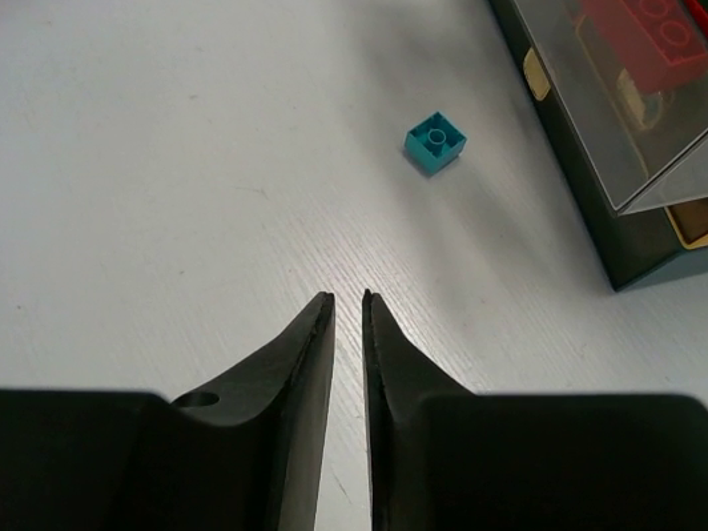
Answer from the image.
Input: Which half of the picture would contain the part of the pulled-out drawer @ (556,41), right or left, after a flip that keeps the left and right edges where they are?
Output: right
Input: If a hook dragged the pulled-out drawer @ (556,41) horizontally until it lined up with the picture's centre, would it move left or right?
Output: left
